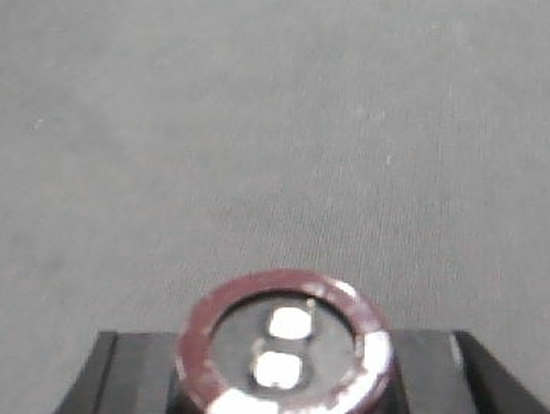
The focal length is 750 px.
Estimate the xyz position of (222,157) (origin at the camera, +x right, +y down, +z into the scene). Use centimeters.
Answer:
(-3.8, -3.6, 54.5)

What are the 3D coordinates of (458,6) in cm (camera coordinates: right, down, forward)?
(16.5, -18.1, 67.4)

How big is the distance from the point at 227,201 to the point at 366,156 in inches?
4.36

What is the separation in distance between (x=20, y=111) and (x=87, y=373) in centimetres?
50.5

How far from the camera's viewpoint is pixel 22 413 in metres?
0.414

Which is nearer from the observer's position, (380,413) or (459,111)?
(380,413)

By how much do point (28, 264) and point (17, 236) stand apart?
25 mm

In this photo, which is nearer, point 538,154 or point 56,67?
point 538,154

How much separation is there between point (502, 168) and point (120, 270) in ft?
0.914

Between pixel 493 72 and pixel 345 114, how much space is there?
0.446 feet

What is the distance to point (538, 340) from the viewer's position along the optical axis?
1.476 feet

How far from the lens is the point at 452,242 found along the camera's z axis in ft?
1.636

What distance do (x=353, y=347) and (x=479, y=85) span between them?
0.540 metres

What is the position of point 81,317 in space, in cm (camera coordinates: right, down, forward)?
(-11.6, 6.6, 45.5)

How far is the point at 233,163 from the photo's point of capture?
54.2cm

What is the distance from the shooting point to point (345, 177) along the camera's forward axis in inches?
21.10

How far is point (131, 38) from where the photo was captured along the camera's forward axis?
2.077 feet

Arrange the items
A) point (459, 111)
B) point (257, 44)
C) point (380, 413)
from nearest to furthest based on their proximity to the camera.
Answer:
point (380, 413) → point (459, 111) → point (257, 44)

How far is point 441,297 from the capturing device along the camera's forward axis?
47.0cm

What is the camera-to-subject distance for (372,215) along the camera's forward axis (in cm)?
51.2

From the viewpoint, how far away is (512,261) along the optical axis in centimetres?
48.8

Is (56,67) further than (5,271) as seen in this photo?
Yes

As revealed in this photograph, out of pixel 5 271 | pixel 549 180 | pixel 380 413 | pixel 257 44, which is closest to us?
pixel 380 413
